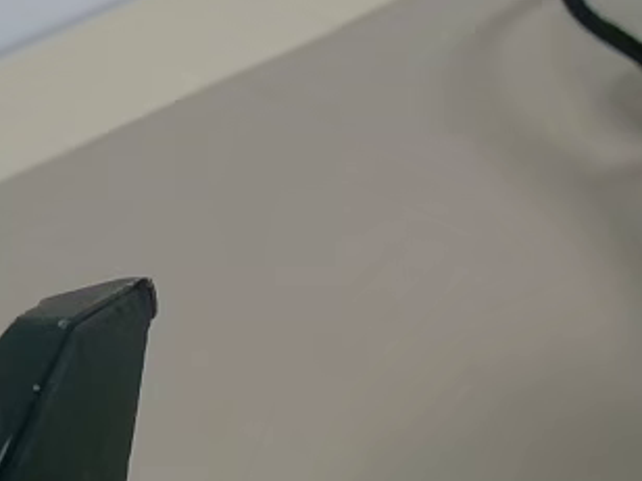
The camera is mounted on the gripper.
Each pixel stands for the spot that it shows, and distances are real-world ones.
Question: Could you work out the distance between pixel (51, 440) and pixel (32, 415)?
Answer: 4 mm

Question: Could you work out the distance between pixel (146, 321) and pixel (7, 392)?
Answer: 37 mm

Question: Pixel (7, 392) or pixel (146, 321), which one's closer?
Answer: pixel (7, 392)

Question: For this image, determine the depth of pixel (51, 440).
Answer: 68 mm

